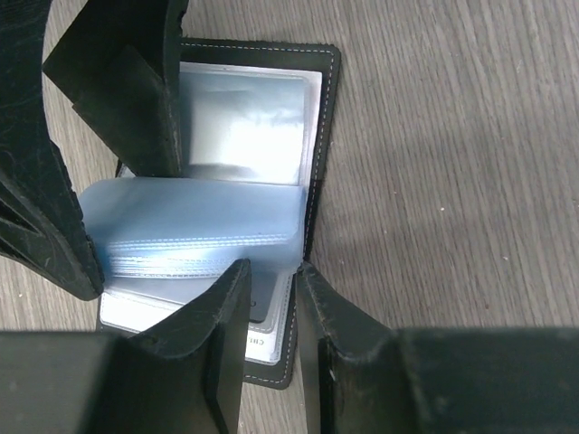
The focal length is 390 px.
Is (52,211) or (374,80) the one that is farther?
(374,80)

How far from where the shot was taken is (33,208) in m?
0.102

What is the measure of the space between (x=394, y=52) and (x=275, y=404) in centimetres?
17.0

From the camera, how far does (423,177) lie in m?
0.171

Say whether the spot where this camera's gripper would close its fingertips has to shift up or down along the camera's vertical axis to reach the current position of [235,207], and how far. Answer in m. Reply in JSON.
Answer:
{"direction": "up", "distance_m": 0.024}

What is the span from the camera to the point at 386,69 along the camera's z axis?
6.81 inches

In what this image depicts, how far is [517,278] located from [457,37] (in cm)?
10.5

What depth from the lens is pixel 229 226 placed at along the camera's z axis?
147 mm

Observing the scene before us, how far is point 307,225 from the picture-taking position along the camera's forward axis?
179mm

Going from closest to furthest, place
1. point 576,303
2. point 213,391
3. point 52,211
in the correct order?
point 213,391 < point 52,211 < point 576,303

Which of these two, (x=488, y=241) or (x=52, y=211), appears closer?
(x=52, y=211)

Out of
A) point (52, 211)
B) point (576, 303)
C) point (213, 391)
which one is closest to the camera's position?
point (213, 391)

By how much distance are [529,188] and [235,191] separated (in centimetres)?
12.2

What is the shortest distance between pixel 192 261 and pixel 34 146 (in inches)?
2.65

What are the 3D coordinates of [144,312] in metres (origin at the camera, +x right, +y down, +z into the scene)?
(-0.073, 0.048, 0.193)

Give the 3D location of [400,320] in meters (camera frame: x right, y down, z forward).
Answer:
(0.049, 0.046, 0.174)

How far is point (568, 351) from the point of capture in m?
0.033

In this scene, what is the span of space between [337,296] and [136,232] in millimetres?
80

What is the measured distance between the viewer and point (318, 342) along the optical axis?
75 millimetres

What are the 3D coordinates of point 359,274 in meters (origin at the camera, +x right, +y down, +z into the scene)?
(0.031, 0.026, 0.177)

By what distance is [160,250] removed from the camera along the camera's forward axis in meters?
0.142

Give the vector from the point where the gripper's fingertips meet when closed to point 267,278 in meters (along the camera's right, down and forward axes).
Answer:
(-0.002, 0.006, 0.014)

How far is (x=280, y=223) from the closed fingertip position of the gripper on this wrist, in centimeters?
1.8

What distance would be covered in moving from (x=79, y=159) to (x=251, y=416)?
158 millimetres

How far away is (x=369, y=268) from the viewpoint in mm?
176

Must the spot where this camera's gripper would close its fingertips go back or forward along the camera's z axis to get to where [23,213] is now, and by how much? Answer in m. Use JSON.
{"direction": "back", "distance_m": 0.036}

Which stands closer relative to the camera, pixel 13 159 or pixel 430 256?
pixel 13 159
